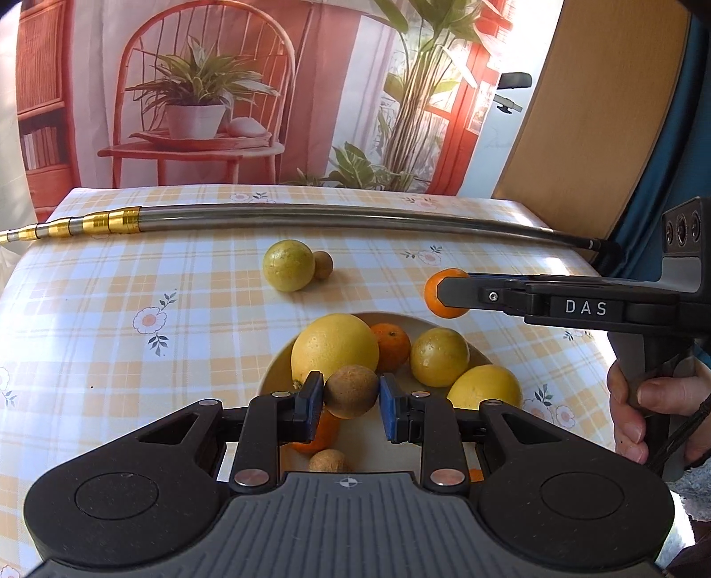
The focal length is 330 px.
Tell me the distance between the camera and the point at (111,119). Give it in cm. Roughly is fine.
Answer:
53cm.
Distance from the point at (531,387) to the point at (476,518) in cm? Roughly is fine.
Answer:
28cm.
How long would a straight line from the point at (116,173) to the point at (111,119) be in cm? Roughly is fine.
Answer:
14cm.
